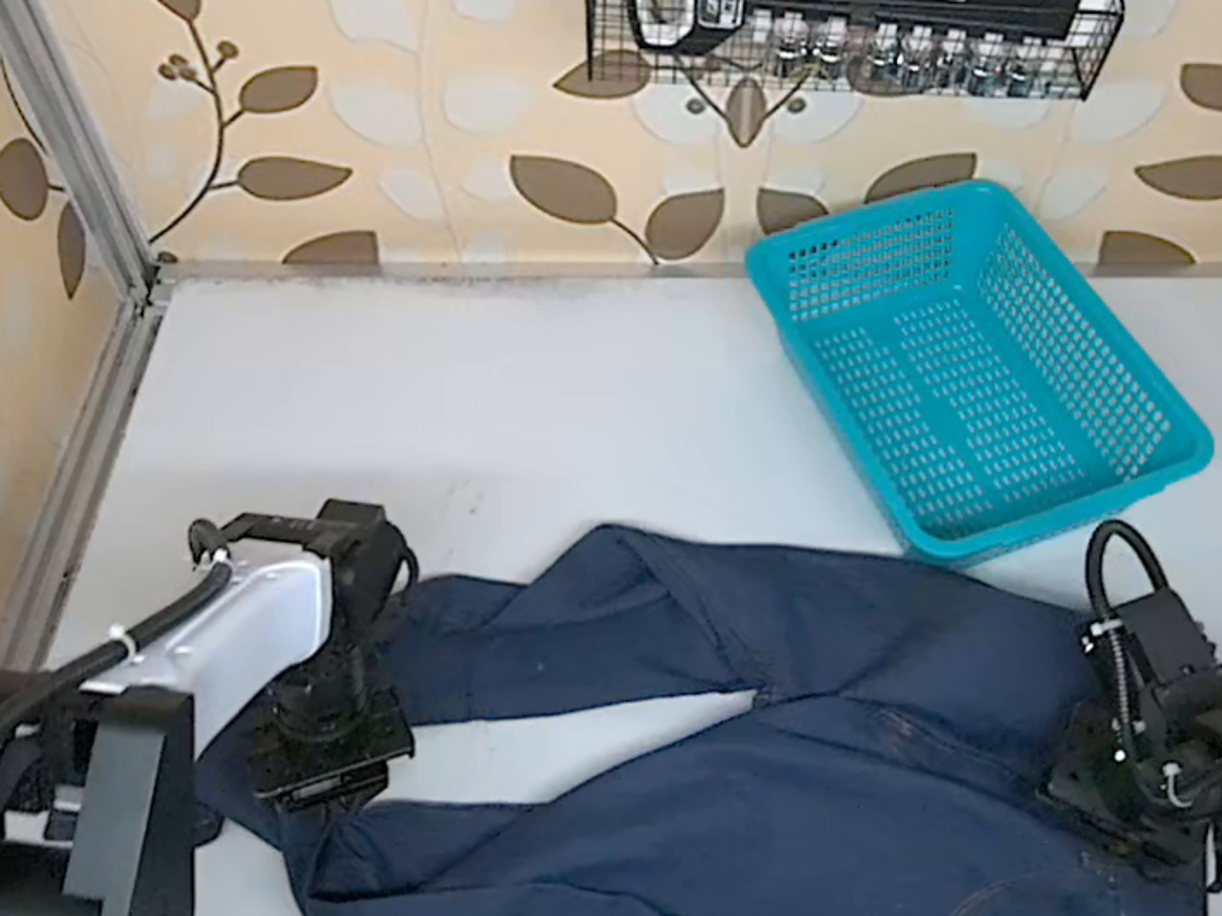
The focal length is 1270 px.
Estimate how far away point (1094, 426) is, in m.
1.078
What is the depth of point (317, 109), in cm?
112.6
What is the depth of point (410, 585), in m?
0.814
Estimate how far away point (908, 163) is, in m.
1.168
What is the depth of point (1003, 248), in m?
1.144
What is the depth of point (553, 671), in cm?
96.4
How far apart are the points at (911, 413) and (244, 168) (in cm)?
65.2
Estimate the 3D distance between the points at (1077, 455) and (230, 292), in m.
0.798
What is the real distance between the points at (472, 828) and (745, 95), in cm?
64.3
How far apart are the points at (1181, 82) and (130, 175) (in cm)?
95.3
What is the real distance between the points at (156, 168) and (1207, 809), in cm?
101.0
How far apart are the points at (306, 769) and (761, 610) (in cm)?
35.2
